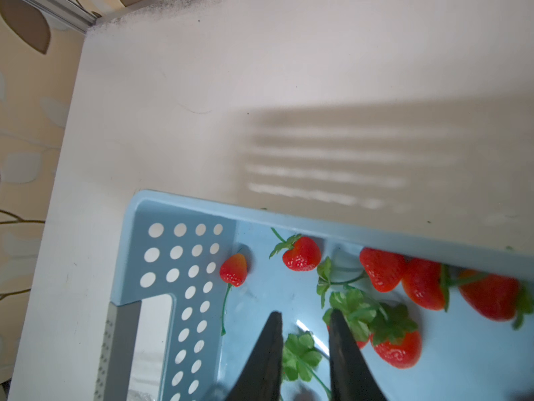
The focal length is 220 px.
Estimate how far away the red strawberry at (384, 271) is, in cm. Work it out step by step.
True size ≈ 2.1 cm
Edge pixels: (364, 267), (401, 275)
Size in the image = sqrt((401 - 364)^2 + (275 - 267)^2) = 38 px
Distance from the camera = focal length * true size / size in the image = 220 * 2.1 / 38 = 12.2 cm
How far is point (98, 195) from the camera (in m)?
0.326
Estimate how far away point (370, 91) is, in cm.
16.0
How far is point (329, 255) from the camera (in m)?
0.156
